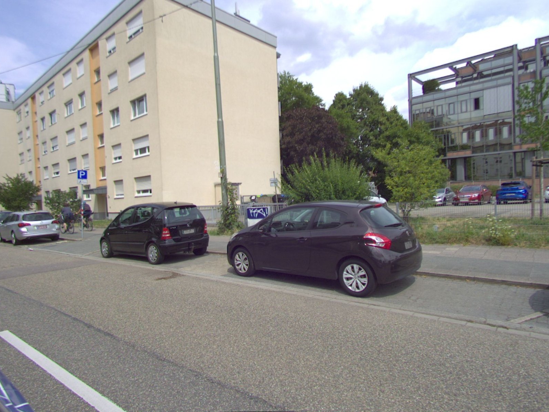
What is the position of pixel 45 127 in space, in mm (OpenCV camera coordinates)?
(-26139, -8657, 38260)

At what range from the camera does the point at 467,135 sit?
43.0 metres

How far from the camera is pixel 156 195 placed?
23.0 meters

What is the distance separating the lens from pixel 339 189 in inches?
542

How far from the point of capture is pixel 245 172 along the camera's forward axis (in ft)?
93.0

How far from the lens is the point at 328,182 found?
1382cm

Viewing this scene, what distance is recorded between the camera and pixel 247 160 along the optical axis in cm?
2858

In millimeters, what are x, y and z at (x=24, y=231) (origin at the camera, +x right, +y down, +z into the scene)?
(-10986, 1073, 14734)

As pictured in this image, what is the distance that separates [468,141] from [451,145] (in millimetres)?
1954

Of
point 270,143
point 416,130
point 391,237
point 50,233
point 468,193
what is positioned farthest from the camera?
point 416,130

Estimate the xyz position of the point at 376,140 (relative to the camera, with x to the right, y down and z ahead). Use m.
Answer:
(12.05, -7.50, 40.74)

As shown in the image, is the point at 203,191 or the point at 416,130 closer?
the point at 203,191

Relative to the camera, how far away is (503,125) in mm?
40618

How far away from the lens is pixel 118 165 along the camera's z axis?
26.6m

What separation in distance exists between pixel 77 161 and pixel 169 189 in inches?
609

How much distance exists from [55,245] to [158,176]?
9709mm

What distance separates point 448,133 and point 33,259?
46.4 meters

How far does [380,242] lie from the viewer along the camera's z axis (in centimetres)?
518

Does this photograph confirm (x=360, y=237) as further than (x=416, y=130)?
No

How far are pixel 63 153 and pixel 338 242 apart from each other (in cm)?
3736

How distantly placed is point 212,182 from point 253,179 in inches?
176

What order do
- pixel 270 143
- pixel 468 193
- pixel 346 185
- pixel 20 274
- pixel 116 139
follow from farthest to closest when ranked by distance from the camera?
pixel 270 143 → pixel 116 139 → pixel 468 193 → pixel 346 185 → pixel 20 274

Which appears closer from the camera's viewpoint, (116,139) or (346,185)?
(346,185)
